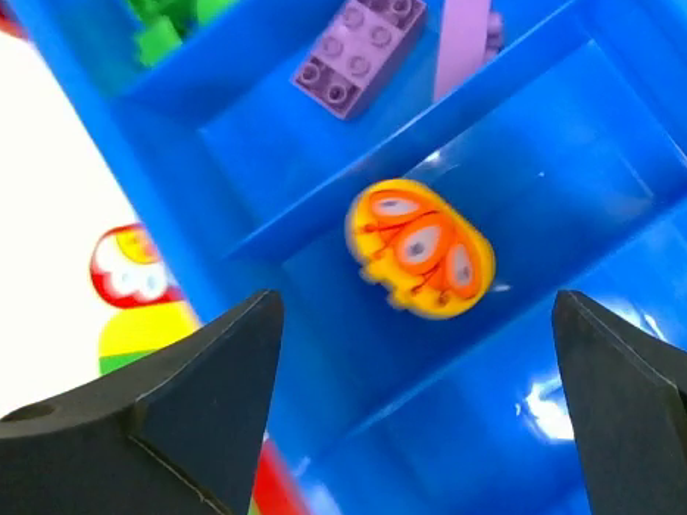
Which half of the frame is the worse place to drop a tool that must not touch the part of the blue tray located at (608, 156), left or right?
right
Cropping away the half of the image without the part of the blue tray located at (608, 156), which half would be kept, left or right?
right
